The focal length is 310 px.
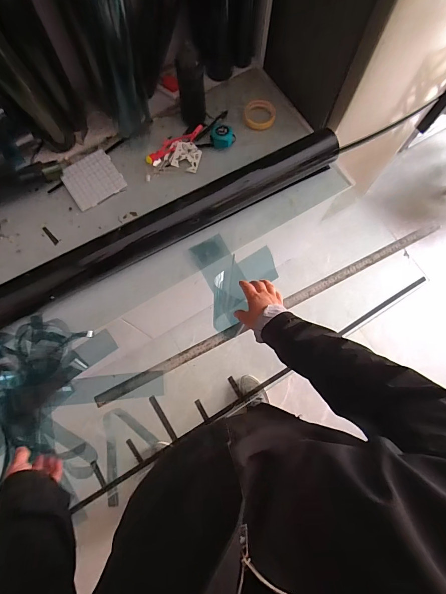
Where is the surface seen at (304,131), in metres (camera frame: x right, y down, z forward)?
(0.260, -0.529, 0.991)

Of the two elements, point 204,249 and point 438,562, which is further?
point 204,249

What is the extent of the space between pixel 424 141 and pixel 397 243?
4.651 feet

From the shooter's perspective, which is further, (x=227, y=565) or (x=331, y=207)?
(x=331, y=207)

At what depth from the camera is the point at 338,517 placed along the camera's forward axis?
206mm

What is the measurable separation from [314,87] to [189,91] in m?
0.39

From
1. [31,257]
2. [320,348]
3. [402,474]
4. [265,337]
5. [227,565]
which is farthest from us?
[31,257]

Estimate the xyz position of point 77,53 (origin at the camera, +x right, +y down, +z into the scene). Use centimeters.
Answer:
(-35.9, -60.4, 76.8)

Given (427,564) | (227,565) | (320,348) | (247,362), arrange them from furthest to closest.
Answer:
1. (247,362)
2. (320,348)
3. (227,565)
4. (427,564)

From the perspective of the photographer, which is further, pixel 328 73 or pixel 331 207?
pixel 331 207

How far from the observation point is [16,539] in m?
0.43

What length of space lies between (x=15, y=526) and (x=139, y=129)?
928 mm

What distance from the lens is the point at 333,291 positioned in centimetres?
162.6

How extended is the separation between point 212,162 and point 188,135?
11.1 cm

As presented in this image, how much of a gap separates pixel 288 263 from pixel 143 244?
2.858ft

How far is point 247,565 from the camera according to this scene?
20.3 cm

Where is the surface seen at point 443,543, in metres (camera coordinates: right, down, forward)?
(0.127, 0.142, 0.179)

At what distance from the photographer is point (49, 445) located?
0.73 m

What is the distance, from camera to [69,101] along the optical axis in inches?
33.17

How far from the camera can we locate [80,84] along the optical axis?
2.755ft

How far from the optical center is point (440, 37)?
101.5cm

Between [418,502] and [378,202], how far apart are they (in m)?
1.74

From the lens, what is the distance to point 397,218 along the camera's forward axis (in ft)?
5.46
